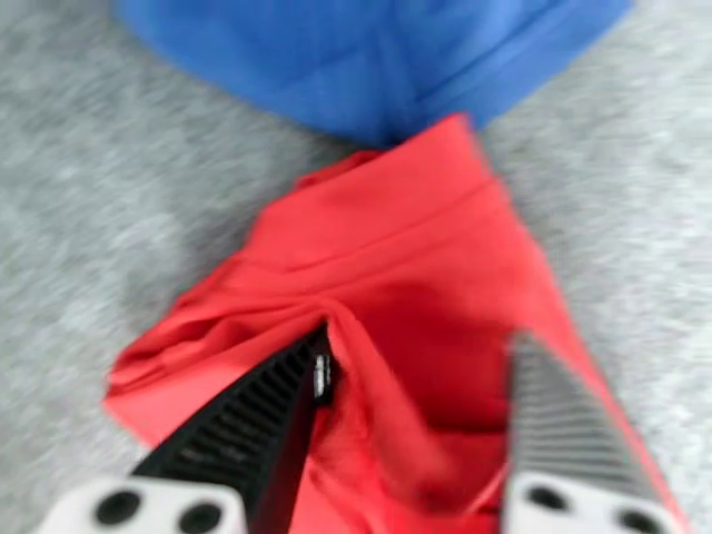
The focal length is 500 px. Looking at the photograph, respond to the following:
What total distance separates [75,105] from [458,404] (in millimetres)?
122

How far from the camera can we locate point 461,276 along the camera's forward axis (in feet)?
0.382

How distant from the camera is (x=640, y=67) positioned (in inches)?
5.90

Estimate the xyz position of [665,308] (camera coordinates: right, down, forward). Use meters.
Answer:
(0.099, 0.013, 0.161)

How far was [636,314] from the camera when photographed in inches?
6.30

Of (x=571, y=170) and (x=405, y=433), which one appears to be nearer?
(x=405, y=433)

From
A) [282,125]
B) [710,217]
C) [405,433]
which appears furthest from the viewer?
[710,217]

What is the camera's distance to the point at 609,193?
153 millimetres

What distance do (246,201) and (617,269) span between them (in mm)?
115

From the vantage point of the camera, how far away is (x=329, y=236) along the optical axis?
0.392ft

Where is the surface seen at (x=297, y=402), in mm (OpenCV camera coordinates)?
(-12, 27, 101)

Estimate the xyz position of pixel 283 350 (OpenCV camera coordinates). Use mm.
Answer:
(-16, 19, 113)

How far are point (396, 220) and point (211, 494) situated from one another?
0.069 meters

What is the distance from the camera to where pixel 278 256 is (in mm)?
121

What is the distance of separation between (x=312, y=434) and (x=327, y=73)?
0.088 meters

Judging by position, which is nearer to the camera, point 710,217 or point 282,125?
point 282,125

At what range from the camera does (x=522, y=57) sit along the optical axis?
0.456 feet

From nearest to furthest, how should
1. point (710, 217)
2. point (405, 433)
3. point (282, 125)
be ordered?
1. point (405, 433)
2. point (282, 125)
3. point (710, 217)

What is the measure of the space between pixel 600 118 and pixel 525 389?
92 millimetres

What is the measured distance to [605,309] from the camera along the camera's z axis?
0.519 feet

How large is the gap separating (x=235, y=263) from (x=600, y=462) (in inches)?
3.46

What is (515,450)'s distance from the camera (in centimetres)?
8.5

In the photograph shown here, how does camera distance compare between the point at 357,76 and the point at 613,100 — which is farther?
the point at 613,100
